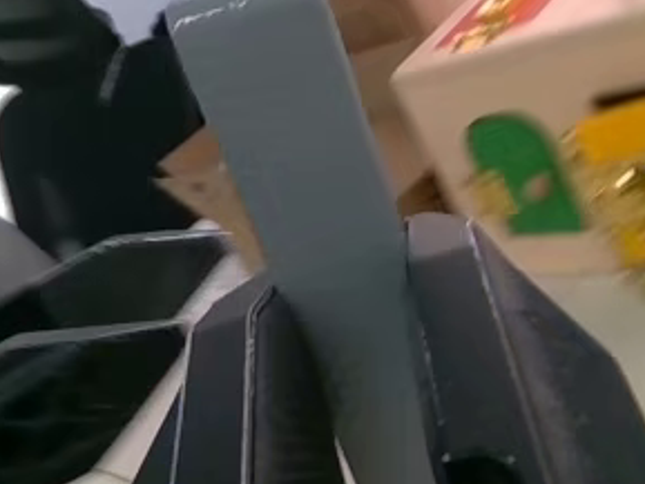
* **the lid at (304, 204)-to-pixel (521, 139) depth gap:** 12.3 inches
* **closest to lens, pixel (563, 119) or pixel (367, 353):** Pixel (367, 353)
* **true distance pixel (485, 139) to pixel (420, 255):** 13.2 inches
* **pixel (289, 340) camera distance:** 3.6 inches
* **the lid at (304, 204)–pixel (521, 139) distance:** 12.9 inches
* **pixel (527, 306) depth value:** 3.1 inches
* **depth at pixel (485, 139):** 16.3 inches
